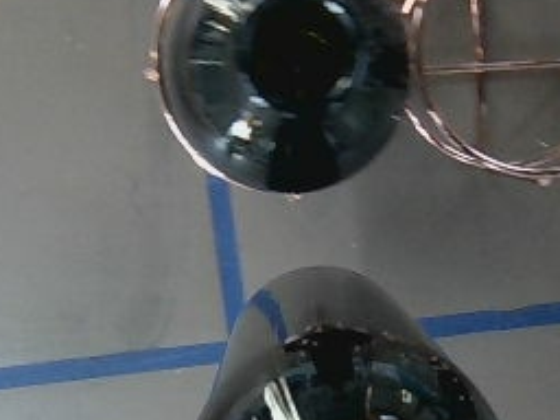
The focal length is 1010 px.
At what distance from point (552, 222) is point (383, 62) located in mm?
198

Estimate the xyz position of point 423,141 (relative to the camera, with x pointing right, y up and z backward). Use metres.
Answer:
(0.064, 0.031, -0.450)

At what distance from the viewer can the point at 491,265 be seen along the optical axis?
0.45 metres

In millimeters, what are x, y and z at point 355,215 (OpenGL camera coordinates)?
(34, -3, -452)

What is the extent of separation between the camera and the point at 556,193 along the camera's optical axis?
17.76 inches

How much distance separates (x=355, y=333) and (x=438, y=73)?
248mm

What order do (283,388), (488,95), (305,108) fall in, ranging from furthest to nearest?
(488,95), (305,108), (283,388)

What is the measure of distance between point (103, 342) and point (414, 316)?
0.14 m

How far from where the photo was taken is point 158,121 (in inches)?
17.73

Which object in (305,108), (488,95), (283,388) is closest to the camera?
(283,388)

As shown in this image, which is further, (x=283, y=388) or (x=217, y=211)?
(x=217, y=211)

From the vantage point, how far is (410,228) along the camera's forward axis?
0.45 meters

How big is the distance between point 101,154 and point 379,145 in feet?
0.64

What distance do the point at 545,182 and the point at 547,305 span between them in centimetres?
5.6

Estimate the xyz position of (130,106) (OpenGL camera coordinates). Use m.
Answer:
(-0.066, 0.046, -0.450)

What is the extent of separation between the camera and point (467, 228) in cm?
45.2

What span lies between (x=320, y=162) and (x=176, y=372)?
0.20 meters

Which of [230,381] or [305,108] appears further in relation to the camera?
[305,108]

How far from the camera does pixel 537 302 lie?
17.89 inches

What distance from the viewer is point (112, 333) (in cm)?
45.7

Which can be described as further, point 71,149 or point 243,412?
point 71,149

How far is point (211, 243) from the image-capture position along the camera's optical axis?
454 mm

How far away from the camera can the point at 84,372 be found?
45.8cm
